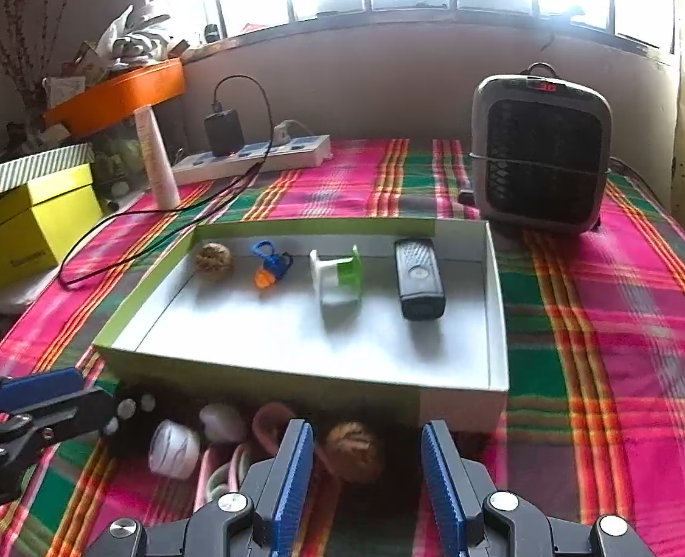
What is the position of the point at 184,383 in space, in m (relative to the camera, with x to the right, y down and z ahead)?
(-0.089, 0.056, 0.190)

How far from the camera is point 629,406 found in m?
0.15

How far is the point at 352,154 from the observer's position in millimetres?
512

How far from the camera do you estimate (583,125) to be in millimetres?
227

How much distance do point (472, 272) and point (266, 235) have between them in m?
0.16

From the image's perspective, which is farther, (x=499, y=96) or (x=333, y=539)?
(x=499, y=96)

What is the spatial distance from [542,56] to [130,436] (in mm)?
702

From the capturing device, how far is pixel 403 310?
21.8 cm

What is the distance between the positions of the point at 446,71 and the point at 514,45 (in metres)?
0.12

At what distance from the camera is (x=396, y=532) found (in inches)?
5.06

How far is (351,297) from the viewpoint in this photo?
253mm

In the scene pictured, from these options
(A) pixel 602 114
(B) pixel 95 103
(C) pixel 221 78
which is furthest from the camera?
(C) pixel 221 78

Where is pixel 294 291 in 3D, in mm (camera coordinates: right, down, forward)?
(-35, 9, 267)

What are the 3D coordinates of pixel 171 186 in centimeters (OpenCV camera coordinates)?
(-22.4, -12.7, 44.7)

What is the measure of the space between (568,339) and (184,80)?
74.3cm

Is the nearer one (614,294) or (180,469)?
(180,469)

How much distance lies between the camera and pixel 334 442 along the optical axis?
0.14 m

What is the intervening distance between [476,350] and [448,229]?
0.315ft

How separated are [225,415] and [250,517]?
0.353 ft

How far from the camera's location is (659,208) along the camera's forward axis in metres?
0.34

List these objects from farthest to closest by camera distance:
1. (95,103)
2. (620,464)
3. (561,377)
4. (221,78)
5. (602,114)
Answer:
(221,78) → (95,103) → (602,114) → (561,377) → (620,464)

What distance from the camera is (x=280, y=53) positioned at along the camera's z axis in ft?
1.92

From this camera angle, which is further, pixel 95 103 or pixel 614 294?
pixel 95 103
